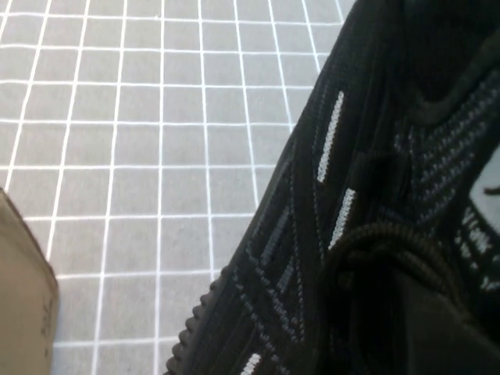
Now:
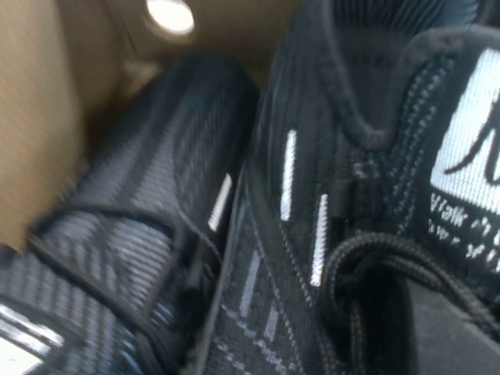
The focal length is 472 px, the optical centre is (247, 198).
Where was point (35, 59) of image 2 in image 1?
out of view
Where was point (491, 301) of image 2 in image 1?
on the gripper
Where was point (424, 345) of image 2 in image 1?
on the gripper
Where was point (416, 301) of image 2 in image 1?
on the gripper
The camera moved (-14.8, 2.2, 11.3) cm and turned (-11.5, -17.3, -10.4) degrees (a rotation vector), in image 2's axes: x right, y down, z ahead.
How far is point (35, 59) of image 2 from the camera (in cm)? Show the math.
Same point in image 1: out of view, so can't triangulate
Depth by eye ≈ 20.2 cm
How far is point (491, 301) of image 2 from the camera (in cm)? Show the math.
Same point in image 1: it moves with the camera, so can't triangulate
Depth by eye ≈ 9.2 cm
